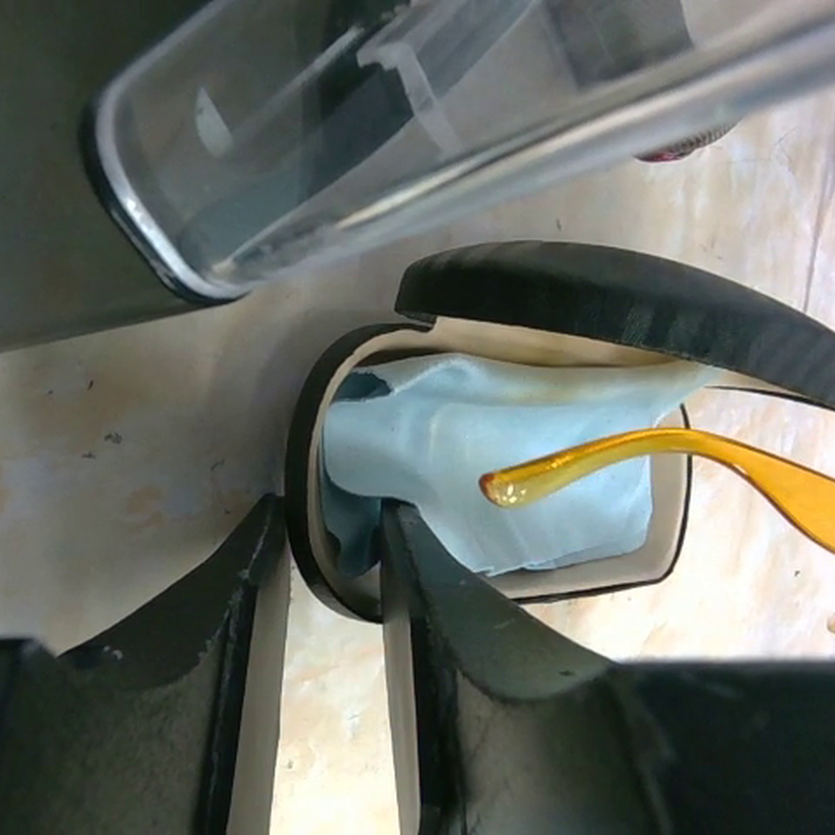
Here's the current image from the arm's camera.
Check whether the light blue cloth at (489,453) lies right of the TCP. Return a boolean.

true

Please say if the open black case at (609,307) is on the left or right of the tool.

right

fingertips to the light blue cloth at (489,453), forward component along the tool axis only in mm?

10

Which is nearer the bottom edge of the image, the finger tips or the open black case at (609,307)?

the finger tips

